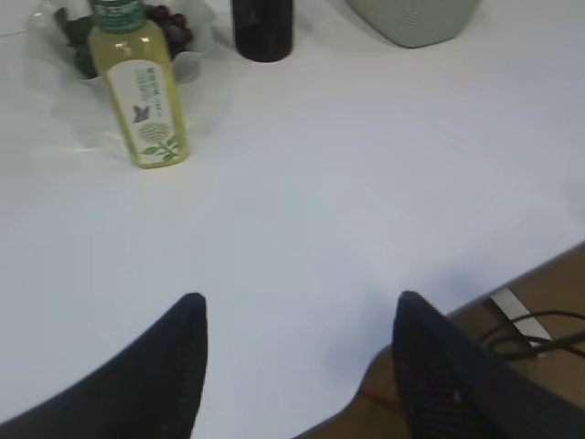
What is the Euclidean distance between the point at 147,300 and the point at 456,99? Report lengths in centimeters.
Going straight from the point at 147,300 to the point at 456,99 covers 43.2 centimeters.
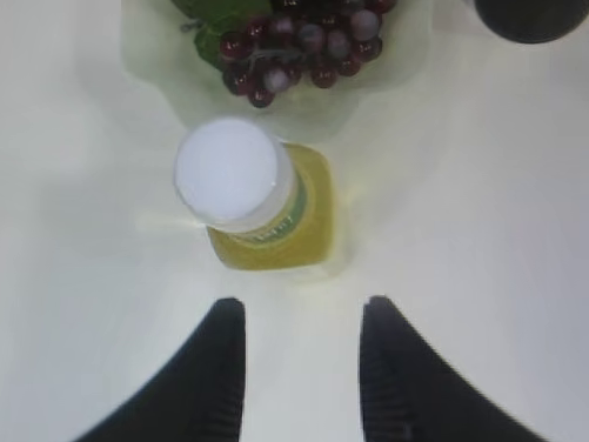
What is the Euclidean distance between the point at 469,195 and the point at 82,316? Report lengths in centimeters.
Going straight from the point at 469,195 to the point at 82,316 covers 27.8 centimeters.
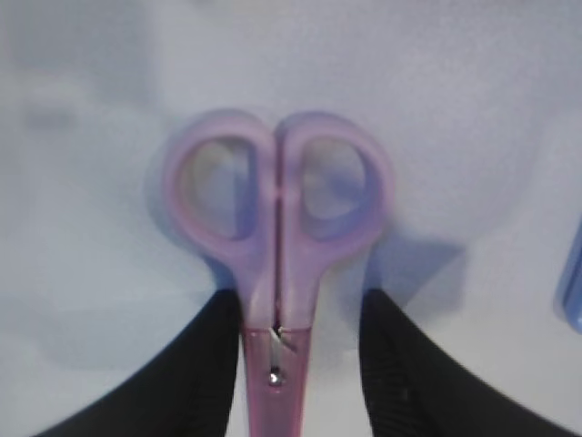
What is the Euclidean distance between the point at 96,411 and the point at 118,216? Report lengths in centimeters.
Going straight from the point at 96,411 to the point at 118,216 covers 5.0 centimeters.
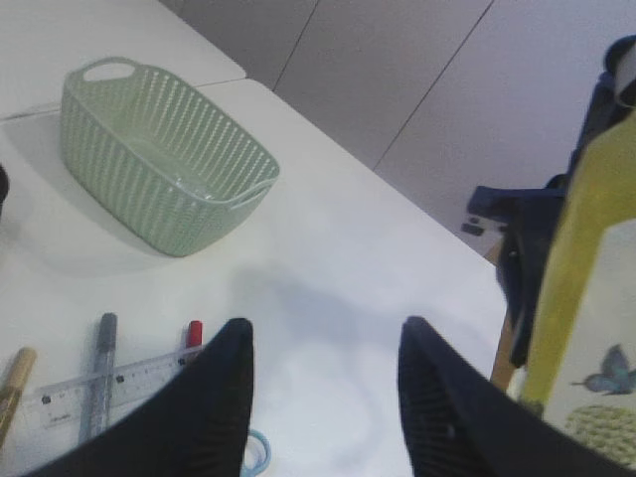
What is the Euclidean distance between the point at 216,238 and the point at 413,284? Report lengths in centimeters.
Going straight from the point at 216,238 to the point at 413,284 covers 29.2 centimeters.
